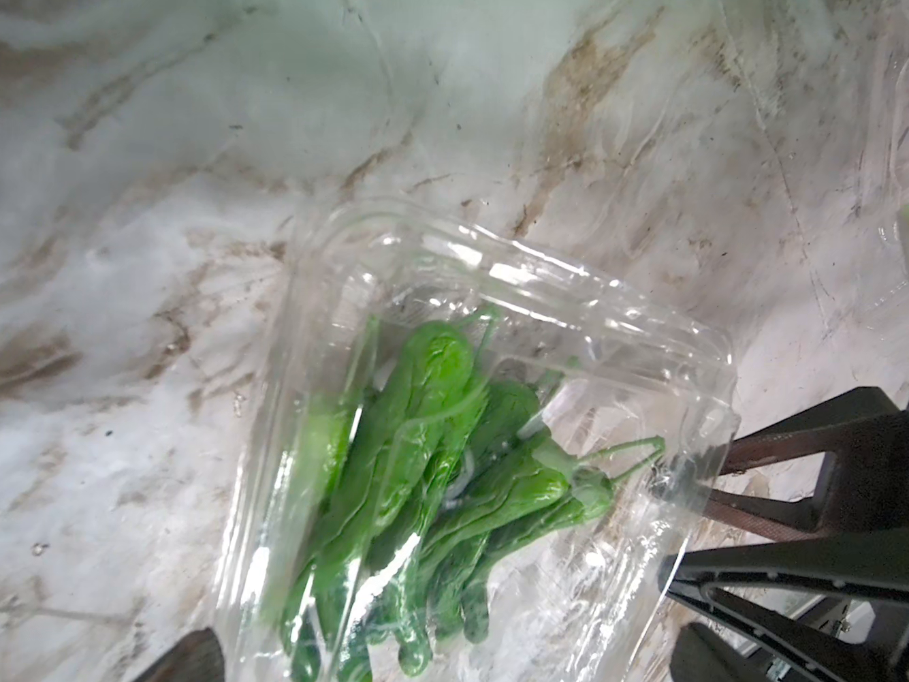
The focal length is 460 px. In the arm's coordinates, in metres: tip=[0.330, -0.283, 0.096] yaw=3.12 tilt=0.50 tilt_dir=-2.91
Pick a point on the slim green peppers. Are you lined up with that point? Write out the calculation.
Slim green peppers: at (412, 460)
Going straight down, the gripper lands at: (380, 525)
Error right in the picture ~ 0.012 m
Error up in the picture ~ 0.016 m
Picture right, in the arm's axes = (cos(yaw), sin(yaw)) = (cos(3.12), sin(3.12)) = (-1.000, 0.022)
Picture up, in the arm's axes = (-sin(yaw), cos(yaw)) = (-0.022, -1.000)
Move = error right * picture right + error up * picture up = 0.012 * (-1.000, 0.022) + 0.016 * (-0.022, -1.000) = (-0.012, -0.016) m
Goal = tip + move = (0.330, -0.283) + (-0.012, -0.016) = (0.318, -0.299) m
Length of the move = sqrt((-0.012)**2 + (-0.016)**2) = 0.02000 m
Lined up (within 0.02 m)? 0.02000 >= 0.02, so no
